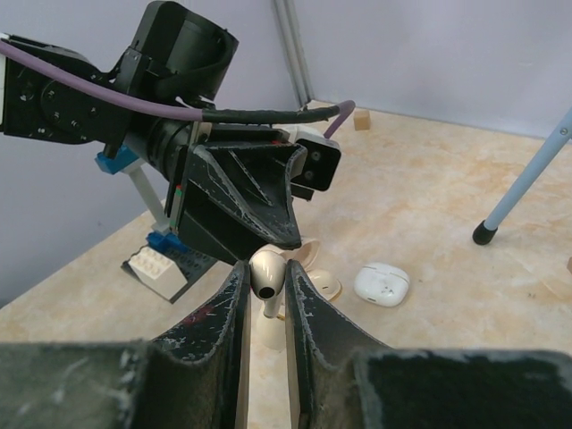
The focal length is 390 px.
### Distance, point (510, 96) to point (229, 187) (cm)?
53.7cm

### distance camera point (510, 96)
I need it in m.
0.572m

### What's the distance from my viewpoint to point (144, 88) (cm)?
27.5cm

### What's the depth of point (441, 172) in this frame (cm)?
54.2cm

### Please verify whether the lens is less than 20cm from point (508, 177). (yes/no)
No

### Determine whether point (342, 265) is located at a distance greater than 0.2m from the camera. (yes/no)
Yes

